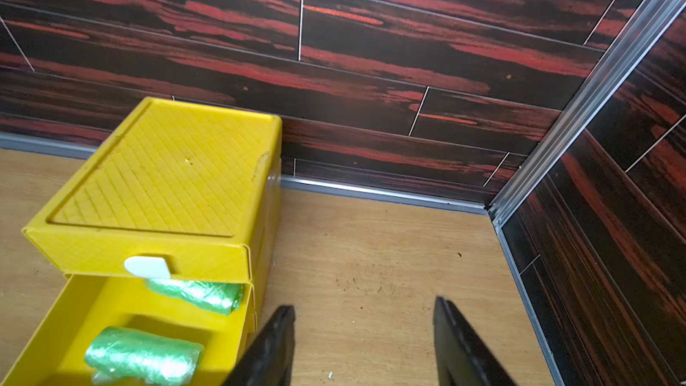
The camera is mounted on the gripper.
Is the green roll at pixel (125, 353) sitting left or right of the fingertips?
(1) right (2) left
2
How far does the camera sit from the yellow drawer at pixel (173, 188)?
(1) 8.4 in (2) 11.8 in
2
In the photo, does the yellow drawer at pixel (173, 188) appear to the left of the hand?
(1) No (2) Yes
2
How far forward until the jaws are level with the green roll at pixel (125, 353)?
(1) 6.6 in (2) 4.3 in
2
